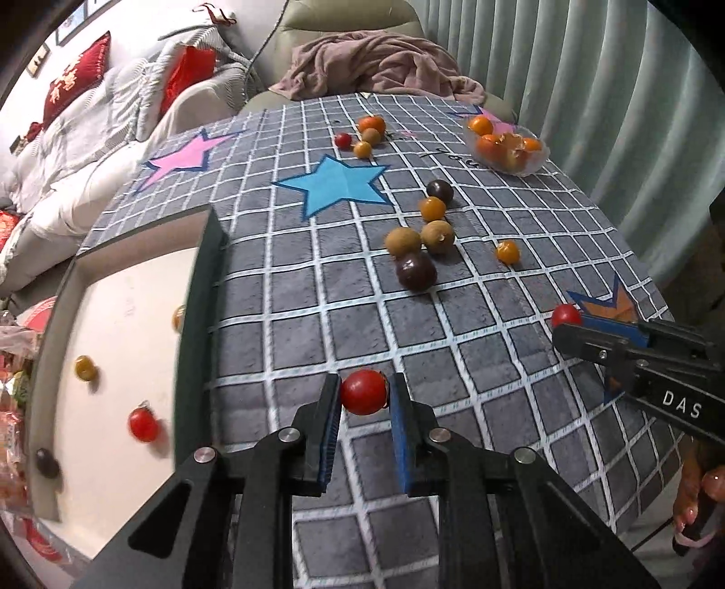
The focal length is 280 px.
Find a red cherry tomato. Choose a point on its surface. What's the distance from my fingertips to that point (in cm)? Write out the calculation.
Where the fingertips would meet: pixel (365, 382), depth: about 13.1 cm
Red cherry tomato: pixel (363, 392), depth: about 10.9 cm
Forward = object depth - fingertip depth = 10.9 - 13.1 = -2.2 cm
Right of the fingertips: about -0.1 cm
Down from the fingertips: about -0.2 cm
Distance = sqrt(forward^2 + right^2 + down^2) = sqrt((-2.2)^2 + (-0.1)^2 + (-0.2)^2) = 2.2 cm
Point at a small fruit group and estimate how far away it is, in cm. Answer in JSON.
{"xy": [364, 134], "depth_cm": 31.4}
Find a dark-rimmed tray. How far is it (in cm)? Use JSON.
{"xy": [206, 290], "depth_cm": 18.1}
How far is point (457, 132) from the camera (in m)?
0.38
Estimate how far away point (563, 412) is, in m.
0.14
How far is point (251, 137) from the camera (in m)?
0.37
